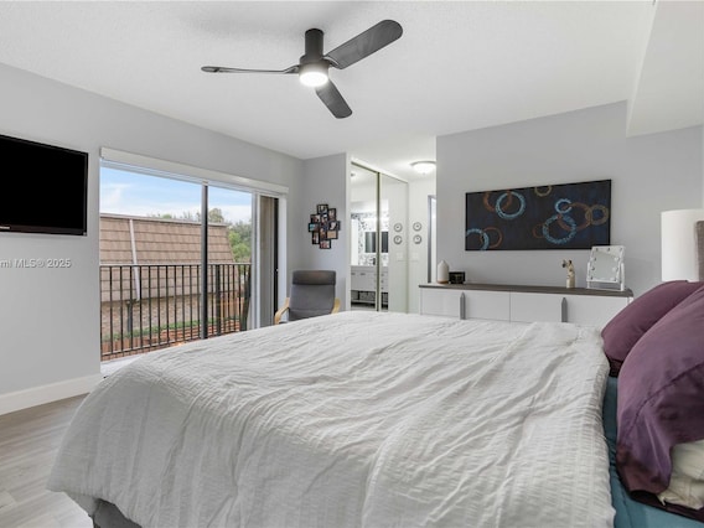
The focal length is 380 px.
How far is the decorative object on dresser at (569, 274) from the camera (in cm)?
350.2
